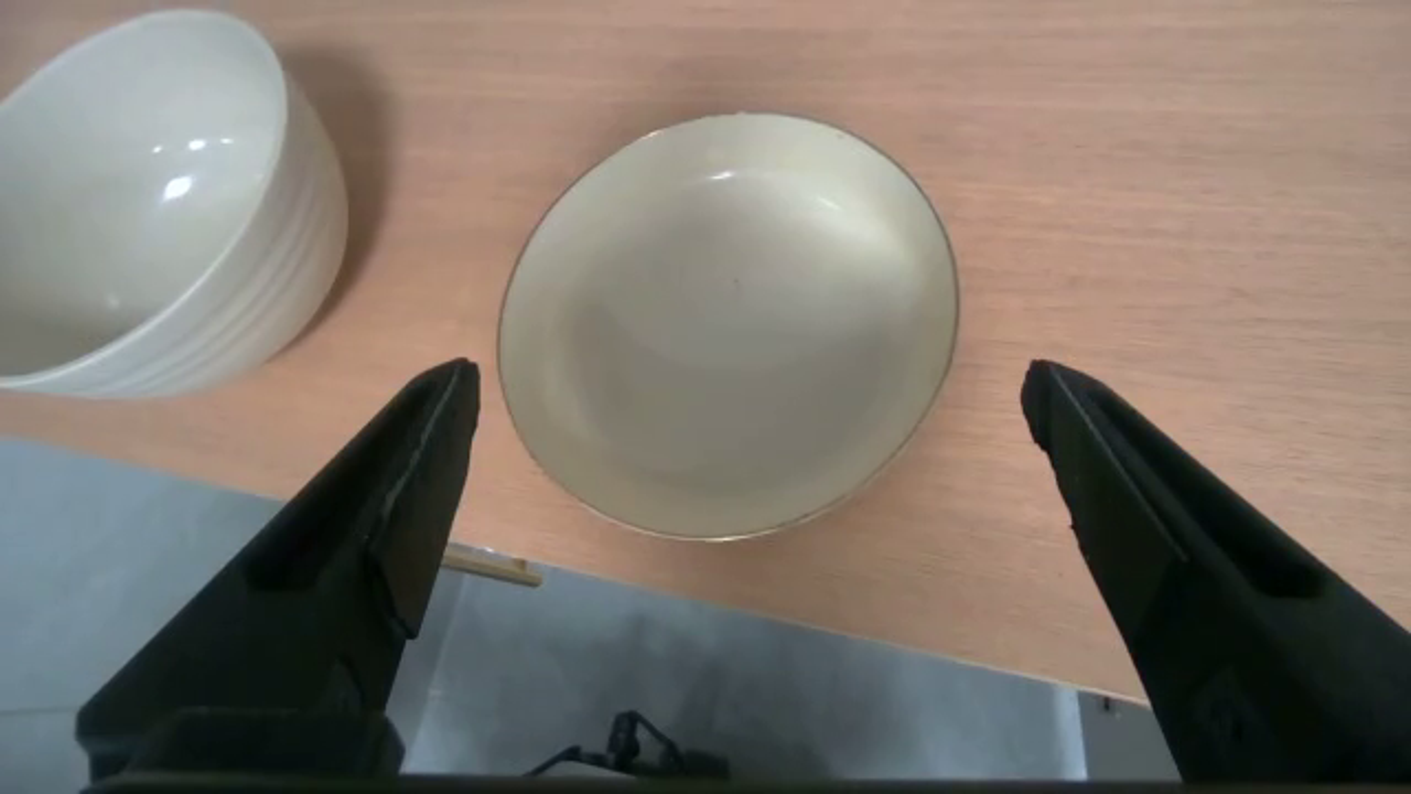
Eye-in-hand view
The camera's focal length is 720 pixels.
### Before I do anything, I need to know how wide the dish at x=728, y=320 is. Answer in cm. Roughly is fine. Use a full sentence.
The span of the dish at x=728, y=320 from edge to edge is 14 cm.

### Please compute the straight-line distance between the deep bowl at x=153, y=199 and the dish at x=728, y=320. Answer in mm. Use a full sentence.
Taking depth into account, the deep bowl at x=153, y=199 and the dish at x=728, y=320 are 252 mm apart.

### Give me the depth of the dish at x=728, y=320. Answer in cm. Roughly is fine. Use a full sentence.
From where the picture was taken, the dish at x=728, y=320 is about 24 cm away.

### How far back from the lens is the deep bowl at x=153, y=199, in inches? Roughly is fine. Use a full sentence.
The distance from the camera to the deep bowl at x=153, y=199 is 12 in.

